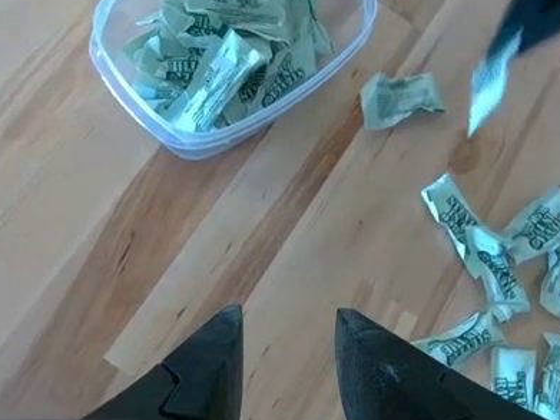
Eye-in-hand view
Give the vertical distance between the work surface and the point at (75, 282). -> About 0.000 m
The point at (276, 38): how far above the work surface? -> About 0.032 m
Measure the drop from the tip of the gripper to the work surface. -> About 0.140 m
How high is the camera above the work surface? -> About 0.247 m
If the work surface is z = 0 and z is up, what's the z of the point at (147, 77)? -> About 0.031 m
